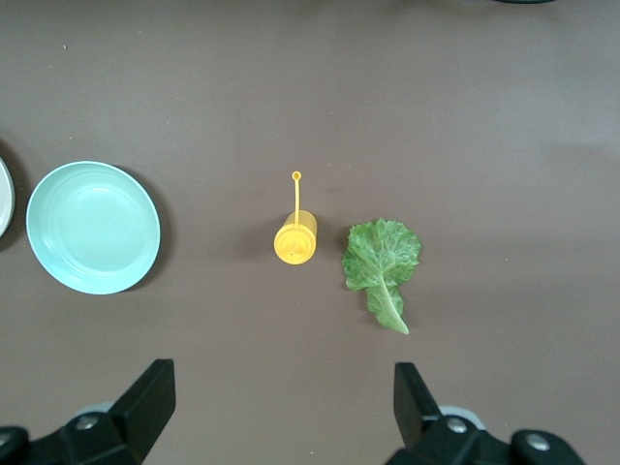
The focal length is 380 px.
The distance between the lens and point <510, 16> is 50.9 centimeters.
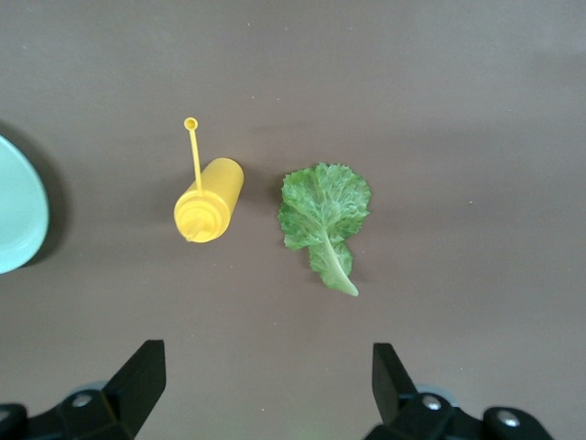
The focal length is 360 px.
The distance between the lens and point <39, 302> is 48.5 centimeters.
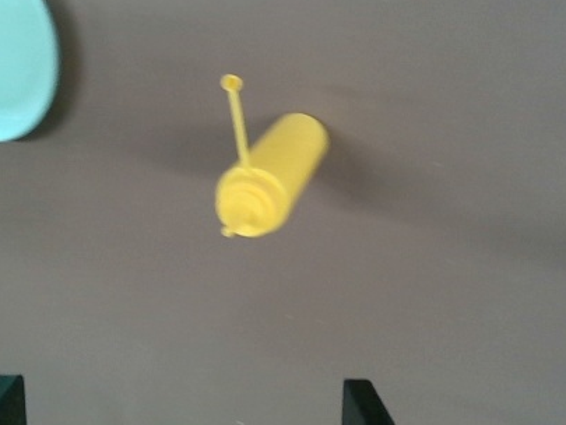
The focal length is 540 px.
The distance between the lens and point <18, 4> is 47.7 centimeters.
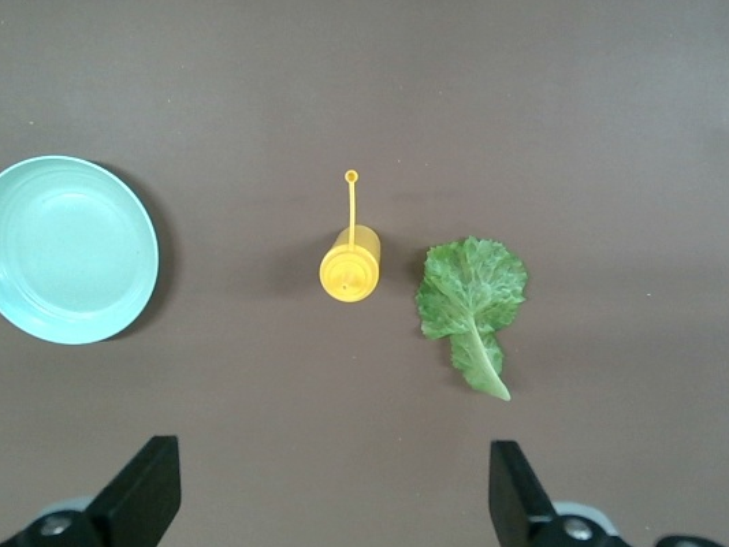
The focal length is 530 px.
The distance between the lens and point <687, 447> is 59.0 centimeters.
